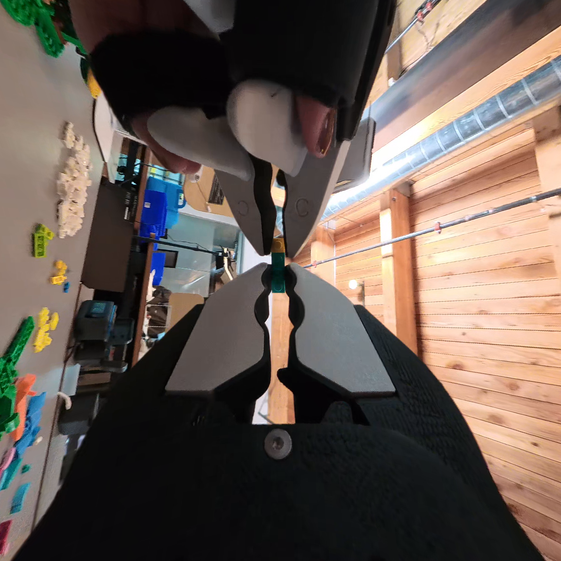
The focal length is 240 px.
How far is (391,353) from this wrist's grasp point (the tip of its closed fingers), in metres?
0.09

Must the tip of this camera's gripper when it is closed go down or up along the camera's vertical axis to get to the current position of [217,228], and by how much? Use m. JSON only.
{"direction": "up", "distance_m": 0.954}

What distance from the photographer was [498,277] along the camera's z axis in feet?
6.66

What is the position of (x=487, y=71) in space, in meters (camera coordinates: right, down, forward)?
(1.560, -1.580, 1.776)

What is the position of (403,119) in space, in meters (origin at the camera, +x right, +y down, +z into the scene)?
(1.160, -1.509, 2.212)

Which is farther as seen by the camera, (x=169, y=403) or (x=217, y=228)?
(x=217, y=228)

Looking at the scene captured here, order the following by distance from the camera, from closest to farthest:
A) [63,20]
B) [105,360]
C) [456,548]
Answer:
[456,548] → [63,20] → [105,360]

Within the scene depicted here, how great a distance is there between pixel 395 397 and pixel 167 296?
229.4cm

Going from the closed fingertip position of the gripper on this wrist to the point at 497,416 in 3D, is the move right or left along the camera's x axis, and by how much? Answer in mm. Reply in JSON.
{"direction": "right", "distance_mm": 1787}

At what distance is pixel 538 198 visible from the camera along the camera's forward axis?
1495 millimetres

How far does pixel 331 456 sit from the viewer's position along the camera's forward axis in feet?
0.16

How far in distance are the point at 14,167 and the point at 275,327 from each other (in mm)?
4423

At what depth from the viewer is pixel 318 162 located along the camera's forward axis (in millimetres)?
93

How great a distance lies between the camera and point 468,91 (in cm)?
190.4

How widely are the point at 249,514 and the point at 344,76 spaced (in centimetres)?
10.8

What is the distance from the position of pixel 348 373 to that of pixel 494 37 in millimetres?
2613

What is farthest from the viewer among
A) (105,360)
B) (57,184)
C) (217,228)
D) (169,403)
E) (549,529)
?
(217,228)

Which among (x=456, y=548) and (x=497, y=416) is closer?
(x=456, y=548)

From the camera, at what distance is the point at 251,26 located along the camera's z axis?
0.06 meters

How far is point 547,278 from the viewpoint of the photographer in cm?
178.5

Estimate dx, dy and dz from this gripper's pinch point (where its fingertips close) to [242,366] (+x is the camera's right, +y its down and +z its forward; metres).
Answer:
(-0.011, 0.034, -0.074)

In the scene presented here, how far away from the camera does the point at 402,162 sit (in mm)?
2062

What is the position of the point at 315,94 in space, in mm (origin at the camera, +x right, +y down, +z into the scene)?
(11, -56, 71)

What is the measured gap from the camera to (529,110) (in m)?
1.45

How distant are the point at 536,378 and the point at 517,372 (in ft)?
0.34

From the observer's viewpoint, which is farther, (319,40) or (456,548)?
(319,40)

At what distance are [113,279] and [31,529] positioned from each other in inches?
16.51
